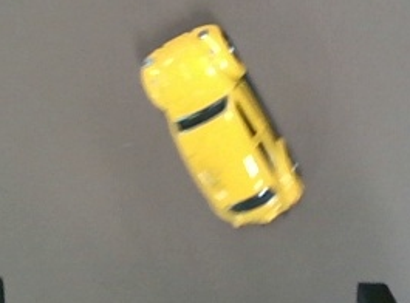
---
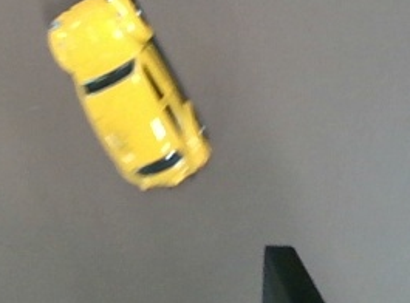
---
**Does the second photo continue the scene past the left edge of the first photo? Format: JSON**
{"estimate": "no"}

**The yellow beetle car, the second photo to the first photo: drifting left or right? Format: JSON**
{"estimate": "right"}

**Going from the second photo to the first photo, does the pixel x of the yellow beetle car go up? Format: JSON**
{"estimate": "yes"}

